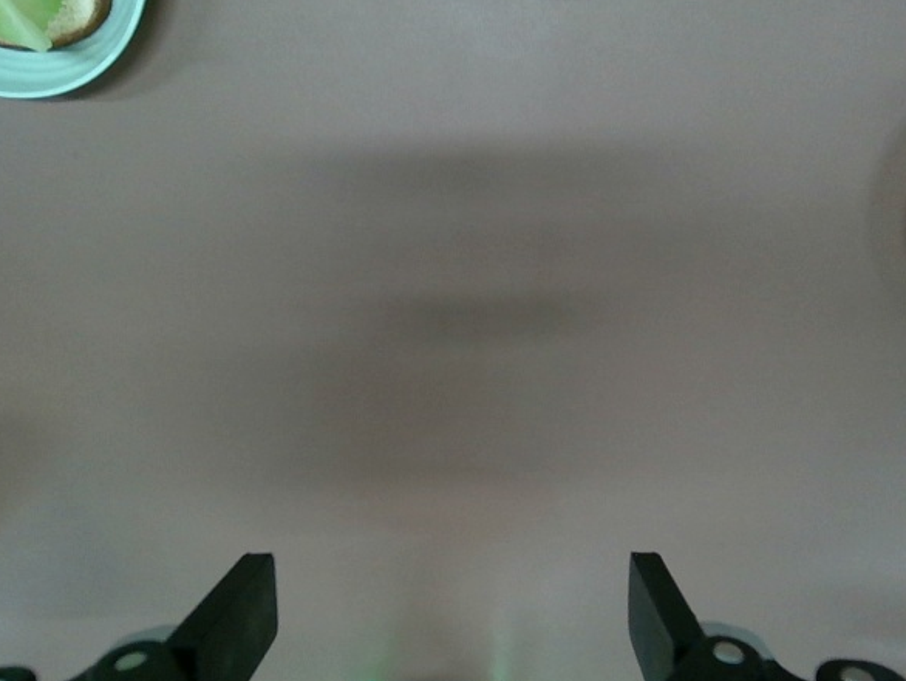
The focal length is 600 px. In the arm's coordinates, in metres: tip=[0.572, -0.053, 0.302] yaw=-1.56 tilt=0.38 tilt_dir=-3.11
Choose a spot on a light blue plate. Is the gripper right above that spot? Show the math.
Light blue plate: pixel (20, 73)
Spot straight below the gripper: (473, 237)
Offset right in the image ≈ -0.284 m
Offset up in the image ≈ 0.116 m
Image right, in the arm's axes = (cos(yaw), sin(yaw)) = (cos(-1.56), sin(-1.56)) = (0.011, -1.000)
Image up, in the arm's axes = (-sin(yaw), cos(yaw)) = (1.000, 0.011)
Move = offset right × image right + offset up × image up = -0.284 × (0.011, -1.000) + 0.116 × (1.000, 0.011) = (0.113, 0.285) m
Target = tip + move = (0.572, -0.053) + (0.113, 0.285) = (0.685, 0.232) m
Length of the move = √(0.113² + 0.285²) = 0.307 m
Lined up (within 0.02 m)? 0.307 ≥ 0.02, so no
